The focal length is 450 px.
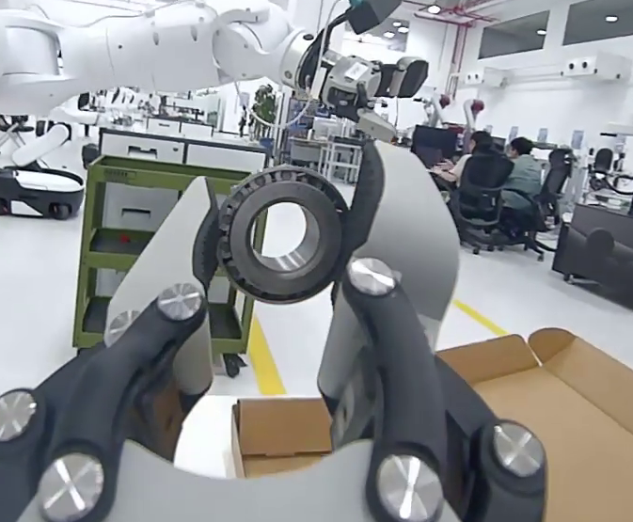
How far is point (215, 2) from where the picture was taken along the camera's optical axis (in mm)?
521

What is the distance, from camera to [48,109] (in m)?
0.509

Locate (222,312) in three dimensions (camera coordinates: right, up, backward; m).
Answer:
(-0.413, -0.220, -1.946)

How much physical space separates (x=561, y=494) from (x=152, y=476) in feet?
1.746

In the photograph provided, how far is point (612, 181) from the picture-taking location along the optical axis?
14.105ft

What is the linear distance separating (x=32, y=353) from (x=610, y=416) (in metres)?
1.814

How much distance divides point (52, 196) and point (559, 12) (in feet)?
23.569

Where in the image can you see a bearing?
(285, 239)

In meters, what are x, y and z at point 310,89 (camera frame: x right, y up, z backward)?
(-0.009, 0.209, -0.535)

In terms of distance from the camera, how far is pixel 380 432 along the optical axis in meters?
0.071

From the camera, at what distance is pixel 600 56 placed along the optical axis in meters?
5.939

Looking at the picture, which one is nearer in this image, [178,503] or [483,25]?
[178,503]

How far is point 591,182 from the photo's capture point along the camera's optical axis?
176.19 inches

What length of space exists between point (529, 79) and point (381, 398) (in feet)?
25.879

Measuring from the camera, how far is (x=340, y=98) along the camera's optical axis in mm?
528

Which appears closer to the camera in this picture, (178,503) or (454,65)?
(178,503)

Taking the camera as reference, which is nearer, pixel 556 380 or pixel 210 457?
pixel 210 457

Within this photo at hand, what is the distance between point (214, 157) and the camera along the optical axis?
1853 millimetres
